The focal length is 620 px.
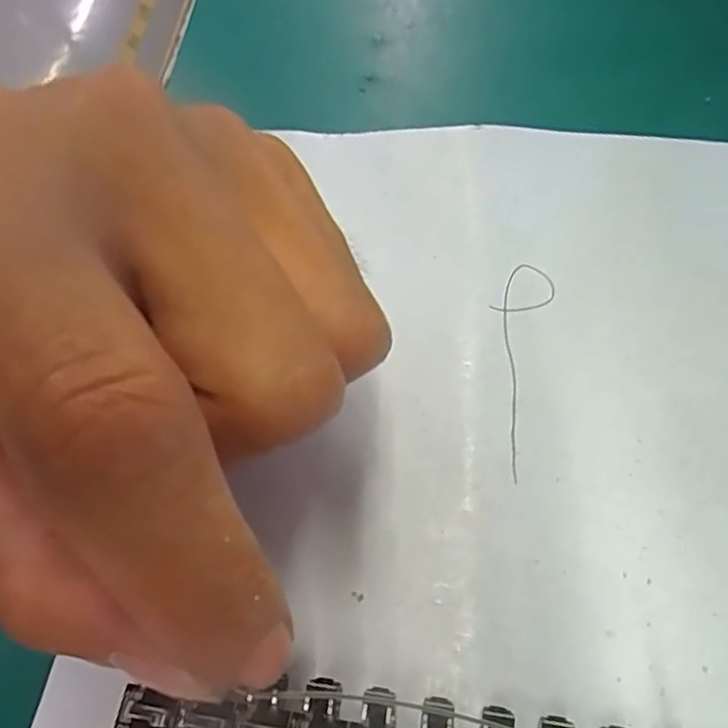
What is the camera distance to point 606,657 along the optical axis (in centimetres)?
11.7

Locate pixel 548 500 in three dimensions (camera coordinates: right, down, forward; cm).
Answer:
(4.3, 3.2, 13.7)

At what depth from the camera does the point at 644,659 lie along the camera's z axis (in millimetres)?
116

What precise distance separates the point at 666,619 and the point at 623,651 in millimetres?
12

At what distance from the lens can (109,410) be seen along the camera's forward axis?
0.064 meters

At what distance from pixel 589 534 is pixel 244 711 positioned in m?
0.081

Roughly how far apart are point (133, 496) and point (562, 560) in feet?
0.323

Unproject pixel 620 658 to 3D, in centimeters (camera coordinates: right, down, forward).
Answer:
(5.2, 6.0, 11.7)

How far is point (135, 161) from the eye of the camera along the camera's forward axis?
92 millimetres

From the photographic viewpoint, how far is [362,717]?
0.111 meters

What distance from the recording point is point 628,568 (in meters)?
0.127

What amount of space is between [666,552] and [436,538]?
0.166ft

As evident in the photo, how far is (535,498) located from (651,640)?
0.037 m

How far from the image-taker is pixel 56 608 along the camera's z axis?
0.284 ft

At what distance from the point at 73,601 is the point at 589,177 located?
0.195 meters

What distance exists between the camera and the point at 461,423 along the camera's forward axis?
151 millimetres

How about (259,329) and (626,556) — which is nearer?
(259,329)

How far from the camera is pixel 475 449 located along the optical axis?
147 mm

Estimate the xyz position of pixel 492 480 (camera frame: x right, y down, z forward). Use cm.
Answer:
(3.1, 2.8, 14.2)
